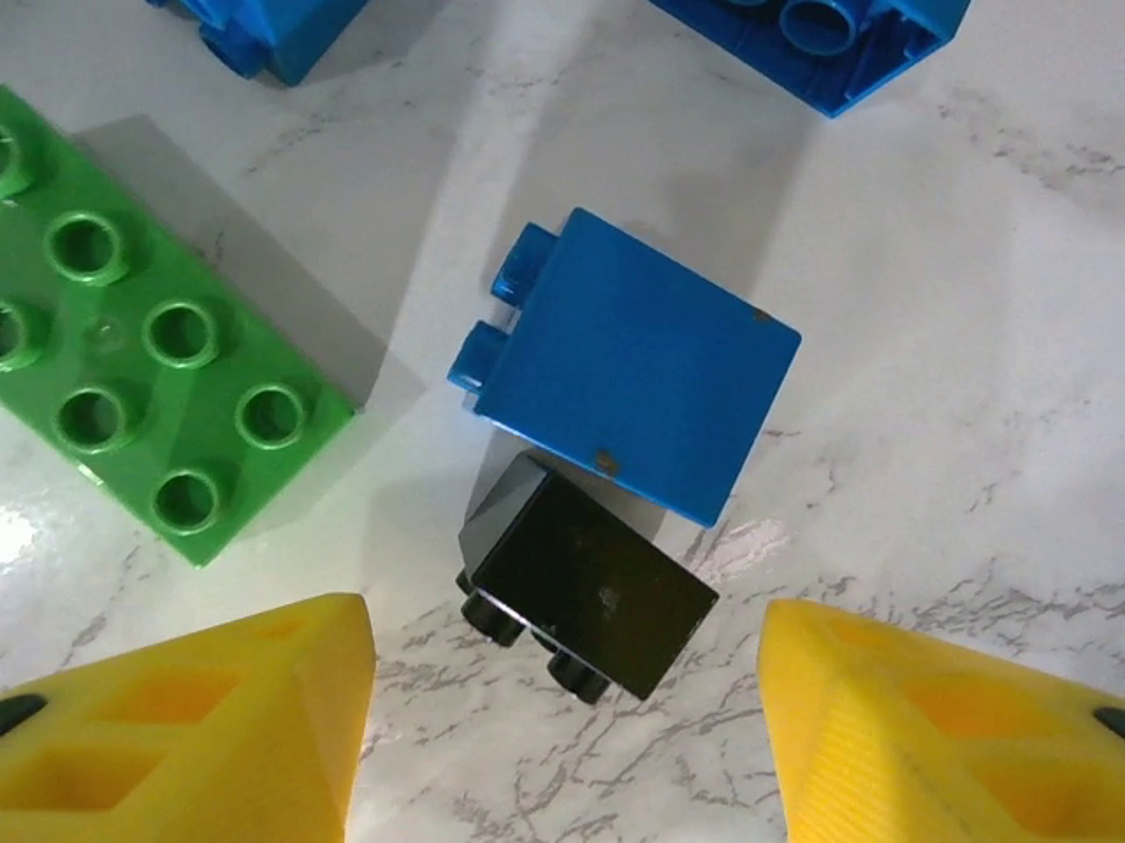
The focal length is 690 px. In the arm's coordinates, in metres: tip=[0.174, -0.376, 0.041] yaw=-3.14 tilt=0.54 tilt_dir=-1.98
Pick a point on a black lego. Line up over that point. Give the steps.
Black lego: pixel (589, 599)
Spot straight below the gripper: (559, 622)
Error right in the image ≈ 0.004 m
Error up in the image ≈ 0.003 m
Image right, in the arm's axes = (cos(yaw), sin(yaw)) = (cos(-3.14), sin(-3.14)) = (-1.000, -0.002)
Image up, in the arm's axes = (-sin(yaw), cos(yaw)) = (0.002, -1.000)
Move = error right × image right + error up × image up = 0.004 × (-1.000, -0.002) + 0.003 × (0.002, -1.000) = (-0.004, -0.003) m
New position = tip + move = (0.174, -0.376) + (-0.004, -0.003) = (0.170, -0.379) m
Length of the move = √((-0.004)² + (-0.003)²) = 0.005 m
Lined up already (within 0.02 m)? 0.005 < 0.02, so yes
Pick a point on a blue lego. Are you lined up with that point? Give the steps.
Blue lego: pixel (631, 362)
Spot straight below the gripper: (559, 622)
Error right in the image ≈ 0.008 m
Error up in the image ≈ 0.038 m
Image right, in the arm's axes = (cos(yaw), sin(yaw)) = (cos(-3.14), sin(-3.14)) = (-1.000, -0.002)
Image up, in the arm's axes = (-sin(yaw), cos(yaw)) = (0.002, -1.000)
Move = error right × image right + error up × image up = 0.008 × (-1.000, -0.002) + 0.038 × (0.002, -1.000) = (-0.008, -0.038) m
New position = tip + move = (0.174, -0.376) + (-0.008, -0.038) = (0.166, -0.414) m
Length of the move = √((-0.008)² + (-0.038)²) = 0.039 m
Lined up (within 0.02 m)? 0.039 ≥ 0.02, so no
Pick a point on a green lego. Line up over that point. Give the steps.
Green lego: pixel (132, 353)
Spot straight below the gripper: (559, 622)
Error right in the image ≈ -0.059 m
Error up in the image ≈ 0.038 m
Image right, in the arm's axes = (cos(yaw), sin(yaw)) = (cos(-3.14), sin(-3.14)) = (-1.000, -0.002)
Image up, in the arm's axes = (-sin(yaw), cos(yaw)) = (0.002, -1.000)
Move = error right × image right + error up × image up = -0.059 × (-1.000, -0.002) + 0.038 × (0.002, -1.000) = (0.059, -0.038) m
New position = tip + move = (0.174, -0.376) + (0.059, -0.038) = (0.233, -0.414) m
Length of the move = √(0.059² + (-0.038)²) = 0.070 m
Lined up already (within 0.02 m)? 0.070 ≥ 0.02, so no
